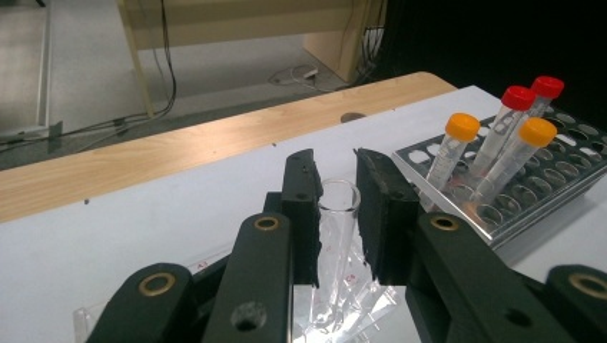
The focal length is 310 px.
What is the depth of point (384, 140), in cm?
40.6
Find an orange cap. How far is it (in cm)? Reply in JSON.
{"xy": [463, 126], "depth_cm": 21.4}
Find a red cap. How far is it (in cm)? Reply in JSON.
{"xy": [517, 97], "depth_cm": 23.8}
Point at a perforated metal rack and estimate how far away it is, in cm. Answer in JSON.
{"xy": [566, 167], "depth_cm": 27.9}
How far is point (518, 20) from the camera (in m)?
0.96
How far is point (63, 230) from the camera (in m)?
0.27
